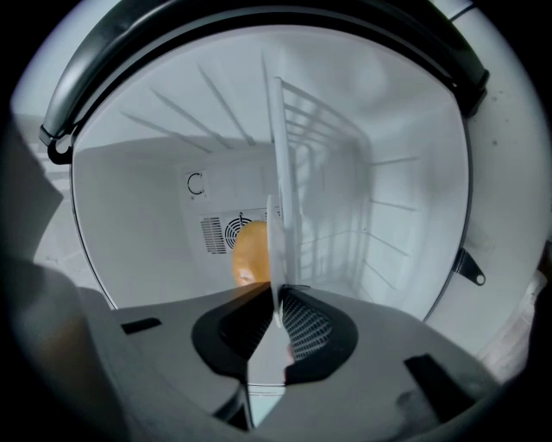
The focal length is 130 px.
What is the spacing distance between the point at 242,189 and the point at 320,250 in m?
0.217

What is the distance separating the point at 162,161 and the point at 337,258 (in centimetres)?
42.1

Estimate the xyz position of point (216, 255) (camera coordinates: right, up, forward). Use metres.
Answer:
(-0.142, -0.089, 0.286)

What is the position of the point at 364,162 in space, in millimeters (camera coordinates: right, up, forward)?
(165, 105, 206)

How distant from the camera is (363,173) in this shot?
0.215 meters

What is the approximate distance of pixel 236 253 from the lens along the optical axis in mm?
140

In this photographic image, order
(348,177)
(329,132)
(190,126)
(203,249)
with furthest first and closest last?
(203,249)
(348,177)
(329,132)
(190,126)

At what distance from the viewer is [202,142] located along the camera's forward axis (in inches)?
6.25

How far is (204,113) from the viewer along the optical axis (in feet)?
0.315

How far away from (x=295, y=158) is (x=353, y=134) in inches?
4.41

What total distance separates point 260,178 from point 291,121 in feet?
0.417

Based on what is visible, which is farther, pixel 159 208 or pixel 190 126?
pixel 159 208

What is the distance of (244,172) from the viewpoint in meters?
0.240

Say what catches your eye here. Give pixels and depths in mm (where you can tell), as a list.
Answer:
- orange [248, 249]: 139 mm
- plate [278, 173]

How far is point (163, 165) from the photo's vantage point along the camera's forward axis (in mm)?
186

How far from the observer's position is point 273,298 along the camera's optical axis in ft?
0.313

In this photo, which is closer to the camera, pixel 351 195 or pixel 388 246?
pixel 388 246

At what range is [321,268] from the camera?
0.971ft
